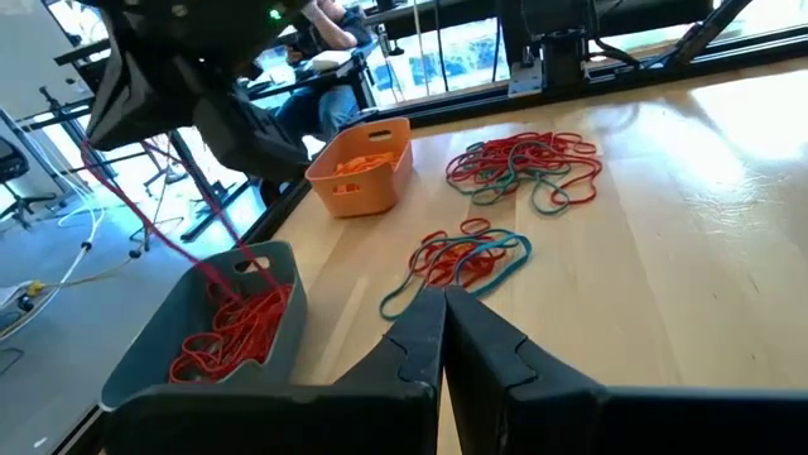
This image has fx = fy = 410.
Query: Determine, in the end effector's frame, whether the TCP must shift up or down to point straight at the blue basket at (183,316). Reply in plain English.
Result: For pointing at the blue basket at (183,316), the required vertical shift in gripper coordinates is down.
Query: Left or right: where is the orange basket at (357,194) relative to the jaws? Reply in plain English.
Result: Relative to my fingers, the orange basket at (357,194) is on my left.
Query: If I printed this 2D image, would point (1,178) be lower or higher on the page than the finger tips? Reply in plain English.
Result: Point (1,178) is higher in the 2D image.
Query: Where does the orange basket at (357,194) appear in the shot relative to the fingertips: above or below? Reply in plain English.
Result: The orange basket at (357,194) appears above the fingertips in the shot.
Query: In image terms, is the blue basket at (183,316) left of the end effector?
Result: Yes
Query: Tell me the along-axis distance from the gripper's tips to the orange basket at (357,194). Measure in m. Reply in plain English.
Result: The axial distance from the jaws to the orange basket at (357,194) is 0.344 meters.
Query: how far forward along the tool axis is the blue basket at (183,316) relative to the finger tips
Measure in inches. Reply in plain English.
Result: Along where the gripper points, the separation between its tips and the blue basket at (183,316) is 7.6 inches.
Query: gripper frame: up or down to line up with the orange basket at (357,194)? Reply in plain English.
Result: In the gripper frame, pointing straight at the orange basket at (357,194) requires the gripper to move down.
